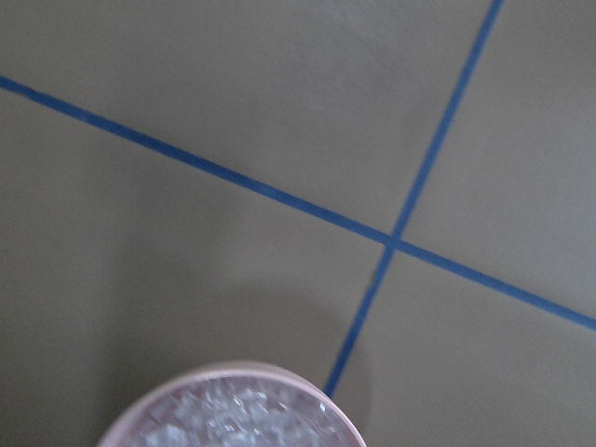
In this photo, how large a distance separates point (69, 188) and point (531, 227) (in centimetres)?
41.4

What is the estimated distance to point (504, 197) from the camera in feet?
1.302

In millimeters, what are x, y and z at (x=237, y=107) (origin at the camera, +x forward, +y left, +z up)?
(376, 54, 100)

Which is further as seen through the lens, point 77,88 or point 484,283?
point 484,283

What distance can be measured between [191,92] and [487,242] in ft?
0.979

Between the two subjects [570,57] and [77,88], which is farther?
[570,57]

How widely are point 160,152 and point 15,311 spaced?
185 mm

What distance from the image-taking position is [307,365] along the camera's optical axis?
1.270 ft

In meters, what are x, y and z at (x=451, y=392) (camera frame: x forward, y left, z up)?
(0.399, -0.141, -0.158)

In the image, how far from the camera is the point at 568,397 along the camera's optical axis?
407 mm

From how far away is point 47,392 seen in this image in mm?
371

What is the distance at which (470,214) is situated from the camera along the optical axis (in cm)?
39.5

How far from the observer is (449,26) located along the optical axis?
38.7 centimetres

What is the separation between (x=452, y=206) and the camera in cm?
39.3

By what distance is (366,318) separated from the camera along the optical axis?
39.0 centimetres

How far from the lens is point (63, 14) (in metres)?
0.363

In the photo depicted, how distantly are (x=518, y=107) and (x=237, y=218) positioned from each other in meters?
0.276

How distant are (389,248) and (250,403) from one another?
0.581 feet

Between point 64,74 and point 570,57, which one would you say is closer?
point 64,74

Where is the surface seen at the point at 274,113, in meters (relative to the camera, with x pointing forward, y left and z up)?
(0.379, 0.022, 0.096)

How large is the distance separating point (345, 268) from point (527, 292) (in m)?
0.174
